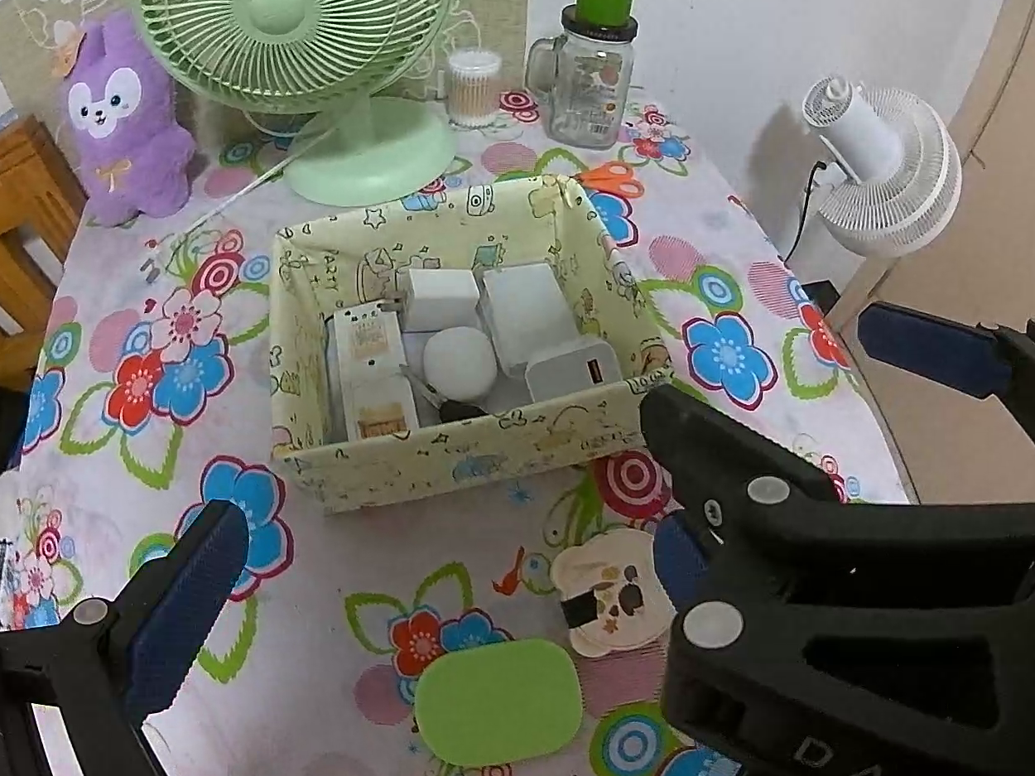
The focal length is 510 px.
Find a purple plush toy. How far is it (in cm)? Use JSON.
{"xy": [136, 151], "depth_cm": 39.9}
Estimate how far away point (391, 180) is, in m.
0.45
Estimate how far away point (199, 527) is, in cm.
9.4
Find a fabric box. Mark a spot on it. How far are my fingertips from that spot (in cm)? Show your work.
Where the fingertips would meet: pixel (446, 494), depth ≈ 13.1 cm
Fabric box: pixel (343, 260), depth ≈ 32.4 cm
Ahead = object depth - fingertip depth = 32.4 - 13.1 = 19.3 cm
Right of the fingertips ≈ -6.8 cm
Down from the fingertips ≈ -10.1 cm
Total distance = √(ahead² + right² + down²) = √(19.3² + (-6.8)² + (-10.1)²) = 22.8 cm
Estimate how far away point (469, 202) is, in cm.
30.9
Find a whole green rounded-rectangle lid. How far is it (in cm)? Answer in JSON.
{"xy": [504, 701], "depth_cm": 23.8}
